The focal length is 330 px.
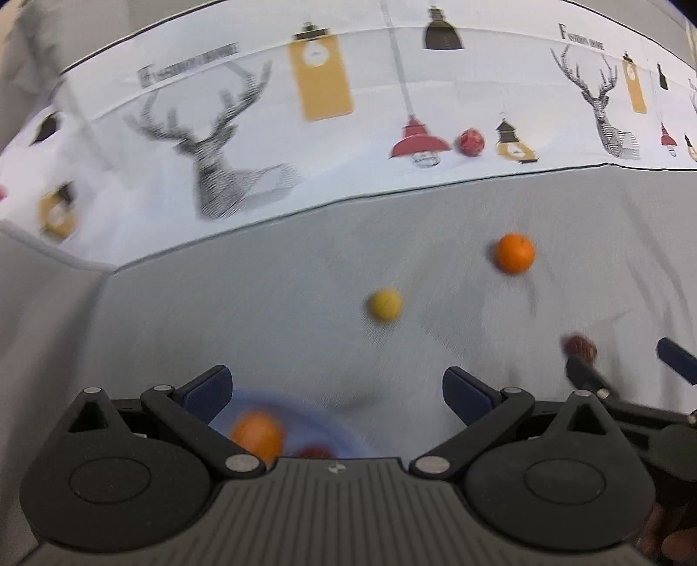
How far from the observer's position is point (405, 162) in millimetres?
358

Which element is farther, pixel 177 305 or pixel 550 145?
pixel 550 145

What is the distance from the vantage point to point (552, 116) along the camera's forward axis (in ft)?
1.18

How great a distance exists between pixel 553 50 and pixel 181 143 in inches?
22.07

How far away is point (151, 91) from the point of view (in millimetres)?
298

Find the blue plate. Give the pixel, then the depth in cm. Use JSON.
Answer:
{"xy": [331, 429], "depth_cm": 19.8}

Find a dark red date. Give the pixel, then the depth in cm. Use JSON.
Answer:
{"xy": [580, 347], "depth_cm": 21.5}

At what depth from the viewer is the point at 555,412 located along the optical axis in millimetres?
77

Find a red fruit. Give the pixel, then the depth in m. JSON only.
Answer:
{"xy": [471, 142], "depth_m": 0.342}

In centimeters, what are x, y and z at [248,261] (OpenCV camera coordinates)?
(-8.9, -2.8, 30.8)

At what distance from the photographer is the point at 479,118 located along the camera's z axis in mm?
359

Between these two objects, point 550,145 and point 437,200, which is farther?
point 550,145

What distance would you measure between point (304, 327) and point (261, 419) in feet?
0.30

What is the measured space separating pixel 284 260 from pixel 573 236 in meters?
0.31

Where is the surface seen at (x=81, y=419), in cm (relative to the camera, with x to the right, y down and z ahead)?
(-7.4, 3.7, 6.5)

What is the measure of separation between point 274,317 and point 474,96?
0.37 meters

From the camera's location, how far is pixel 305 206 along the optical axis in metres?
0.34

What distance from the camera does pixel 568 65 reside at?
32.2 centimetres

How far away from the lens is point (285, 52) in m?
0.31

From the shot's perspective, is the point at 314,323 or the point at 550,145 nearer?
the point at 314,323
